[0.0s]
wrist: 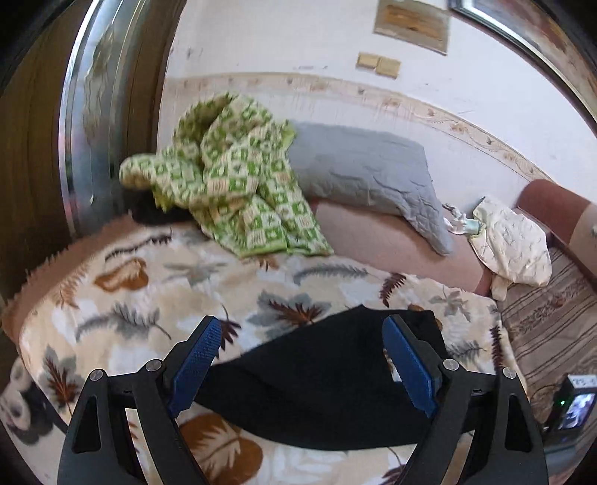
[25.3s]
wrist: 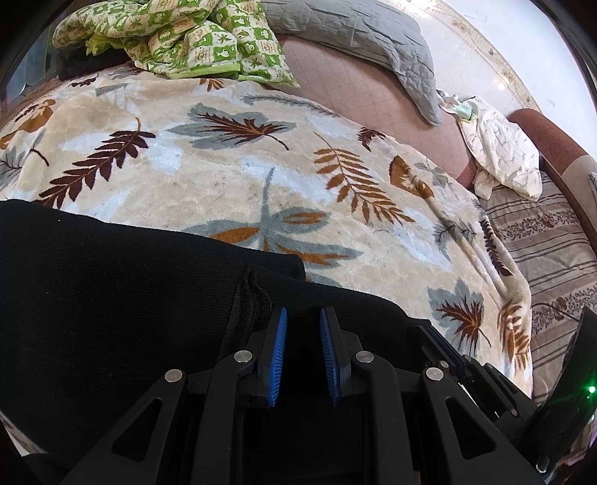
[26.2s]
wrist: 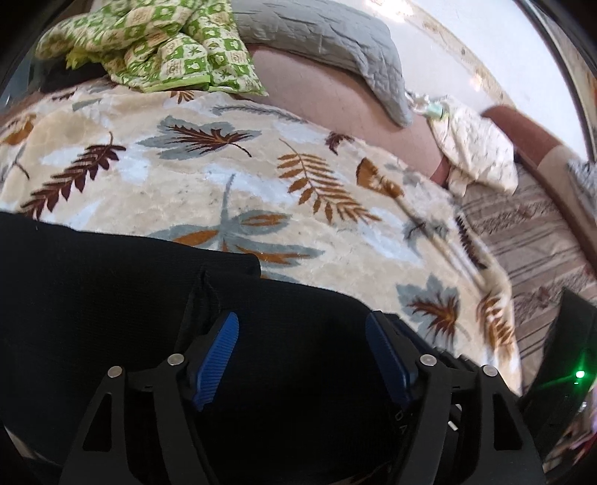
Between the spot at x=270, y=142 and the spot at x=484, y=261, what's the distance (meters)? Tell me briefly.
About 0.472m.
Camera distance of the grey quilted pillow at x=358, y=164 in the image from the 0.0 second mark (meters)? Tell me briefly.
Approximately 0.676m.
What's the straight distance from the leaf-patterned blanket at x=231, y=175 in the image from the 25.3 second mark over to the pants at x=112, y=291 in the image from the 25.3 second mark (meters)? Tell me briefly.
The distance is about 0.144m.
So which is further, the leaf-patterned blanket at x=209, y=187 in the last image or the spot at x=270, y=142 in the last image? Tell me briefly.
Looks like the spot at x=270, y=142 in the last image.
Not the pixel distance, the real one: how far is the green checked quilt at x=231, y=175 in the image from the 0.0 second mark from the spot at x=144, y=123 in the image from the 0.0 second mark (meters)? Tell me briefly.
About 1.032m apart.
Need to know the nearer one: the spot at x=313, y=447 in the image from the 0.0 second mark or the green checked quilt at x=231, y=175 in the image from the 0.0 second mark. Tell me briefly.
Pretty sure it's the spot at x=313, y=447 in the image from the 0.0 second mark.
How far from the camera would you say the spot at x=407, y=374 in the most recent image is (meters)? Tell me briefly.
Maybe 0.067m.
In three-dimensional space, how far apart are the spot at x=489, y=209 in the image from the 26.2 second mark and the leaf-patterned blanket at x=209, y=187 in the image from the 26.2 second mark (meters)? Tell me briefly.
About 0.727m.
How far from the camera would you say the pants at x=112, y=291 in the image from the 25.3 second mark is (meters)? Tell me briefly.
I'd estimate 0.102m.
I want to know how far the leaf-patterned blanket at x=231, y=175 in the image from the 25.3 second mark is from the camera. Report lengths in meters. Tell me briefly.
0.200m or so.
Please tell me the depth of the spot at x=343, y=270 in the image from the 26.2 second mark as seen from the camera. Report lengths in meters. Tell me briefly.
0.222m from the camera.
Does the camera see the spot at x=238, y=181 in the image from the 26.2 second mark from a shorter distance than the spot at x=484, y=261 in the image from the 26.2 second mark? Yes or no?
yes
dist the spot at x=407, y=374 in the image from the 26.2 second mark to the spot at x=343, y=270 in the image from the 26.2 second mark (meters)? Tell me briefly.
Around 0.157m, point to point.
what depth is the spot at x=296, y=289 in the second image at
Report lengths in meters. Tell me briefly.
Estimated at 0.142m.
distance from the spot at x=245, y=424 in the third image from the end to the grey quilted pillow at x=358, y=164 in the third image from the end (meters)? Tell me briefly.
0.717m or so.
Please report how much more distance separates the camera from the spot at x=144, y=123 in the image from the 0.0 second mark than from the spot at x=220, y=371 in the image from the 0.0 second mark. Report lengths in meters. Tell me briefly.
Around 0.691m, I think.
